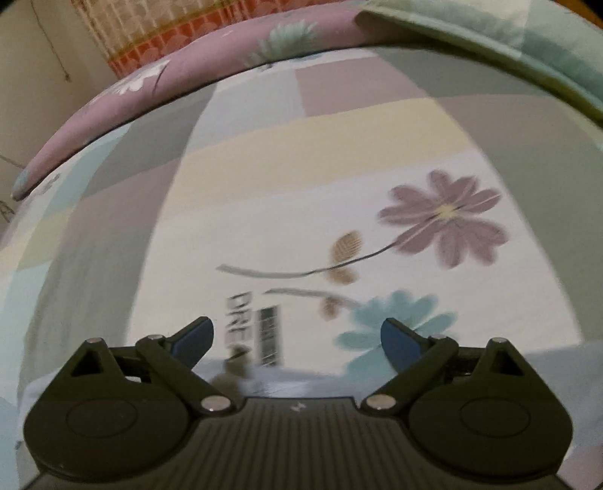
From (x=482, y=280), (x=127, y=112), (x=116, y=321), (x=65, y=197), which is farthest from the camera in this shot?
(x=127, y=112)

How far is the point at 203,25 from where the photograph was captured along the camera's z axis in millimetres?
1463

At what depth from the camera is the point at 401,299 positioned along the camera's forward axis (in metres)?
0.170

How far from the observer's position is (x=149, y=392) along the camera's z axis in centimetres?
6.0

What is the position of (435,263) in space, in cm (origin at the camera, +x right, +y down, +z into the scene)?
(9.4, 0.6, 17.8)

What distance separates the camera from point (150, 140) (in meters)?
0.423

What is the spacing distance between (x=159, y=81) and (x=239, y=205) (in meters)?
0.535

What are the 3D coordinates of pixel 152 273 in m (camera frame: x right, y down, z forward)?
(-0.134, 0.017, 0.230)

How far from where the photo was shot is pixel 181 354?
104 mm

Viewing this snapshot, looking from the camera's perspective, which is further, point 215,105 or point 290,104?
point 215,105

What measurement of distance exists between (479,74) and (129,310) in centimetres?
59.0

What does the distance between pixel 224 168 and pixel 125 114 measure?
0.518 metres

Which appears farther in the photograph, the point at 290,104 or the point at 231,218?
the point at 290,104

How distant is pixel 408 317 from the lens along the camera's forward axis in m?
0.162

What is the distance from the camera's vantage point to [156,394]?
0.060 m

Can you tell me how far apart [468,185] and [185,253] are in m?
0.257

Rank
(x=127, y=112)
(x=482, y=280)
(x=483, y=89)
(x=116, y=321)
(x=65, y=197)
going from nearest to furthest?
(x=482, y=280) < (x=116, y=321) < (x=483, y=89) < (x=65, y=197) < (x=127, y=112)

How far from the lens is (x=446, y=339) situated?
9.1 cm

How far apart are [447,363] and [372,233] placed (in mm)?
137

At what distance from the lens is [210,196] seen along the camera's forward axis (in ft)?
0.898

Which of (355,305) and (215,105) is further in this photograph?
(215,105)

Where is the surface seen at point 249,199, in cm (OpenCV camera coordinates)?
(-4.7, -5.2, 25.7)

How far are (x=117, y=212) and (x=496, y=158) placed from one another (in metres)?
0.448
